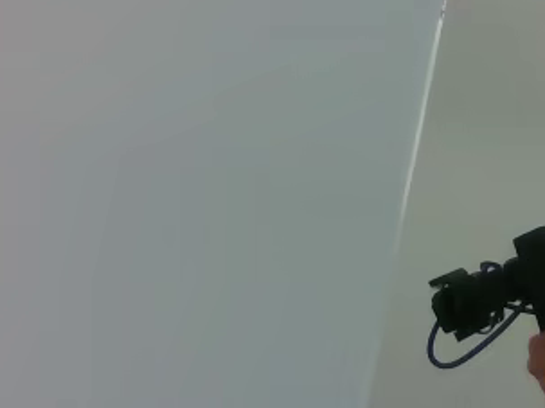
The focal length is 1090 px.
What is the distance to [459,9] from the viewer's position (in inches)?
83.72

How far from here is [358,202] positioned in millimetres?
825

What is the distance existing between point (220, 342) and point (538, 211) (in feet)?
4.38

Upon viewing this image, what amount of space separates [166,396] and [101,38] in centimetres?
27.7

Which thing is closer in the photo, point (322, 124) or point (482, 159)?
point (322, 124)

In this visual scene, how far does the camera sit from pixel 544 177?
203.2 cm

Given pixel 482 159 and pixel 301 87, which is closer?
pixel 301 87

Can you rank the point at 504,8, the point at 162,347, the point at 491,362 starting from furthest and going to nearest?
1. the point at 504,8
2. the point at 491,362
3. the point at 162,347

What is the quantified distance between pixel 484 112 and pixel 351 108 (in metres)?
1.28

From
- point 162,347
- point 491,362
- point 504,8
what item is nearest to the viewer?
point 162,347

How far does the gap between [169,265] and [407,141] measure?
0.20m

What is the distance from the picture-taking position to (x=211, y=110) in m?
0.84

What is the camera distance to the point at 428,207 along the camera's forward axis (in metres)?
2.01

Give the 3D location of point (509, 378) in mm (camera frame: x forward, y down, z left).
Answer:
(1857, 302, -409)

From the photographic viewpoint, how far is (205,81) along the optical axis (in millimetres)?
847

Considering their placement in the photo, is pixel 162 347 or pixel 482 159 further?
pixel 482 159

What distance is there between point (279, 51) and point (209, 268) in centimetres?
18.0

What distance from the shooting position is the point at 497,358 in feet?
6.12

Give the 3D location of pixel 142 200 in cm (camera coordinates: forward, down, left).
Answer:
(82.0, -0.2, 9.5)

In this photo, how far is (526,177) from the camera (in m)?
2.03

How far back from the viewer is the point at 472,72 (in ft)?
6.86

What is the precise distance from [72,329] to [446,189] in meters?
1.32

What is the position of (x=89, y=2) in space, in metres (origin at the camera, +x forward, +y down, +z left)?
(0.863, -0.153, 0.138)
